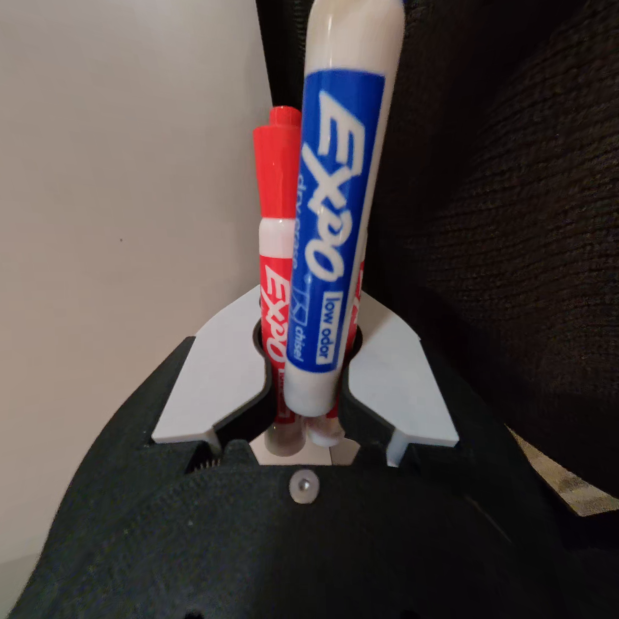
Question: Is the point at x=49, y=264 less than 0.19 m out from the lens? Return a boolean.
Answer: True

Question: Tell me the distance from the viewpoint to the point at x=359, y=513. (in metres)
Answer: 0.046 m

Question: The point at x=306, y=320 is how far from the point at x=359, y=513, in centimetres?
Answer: 4.3 cm

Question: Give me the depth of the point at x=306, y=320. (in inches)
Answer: 2.8 in

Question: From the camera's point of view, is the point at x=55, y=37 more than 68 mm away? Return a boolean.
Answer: True

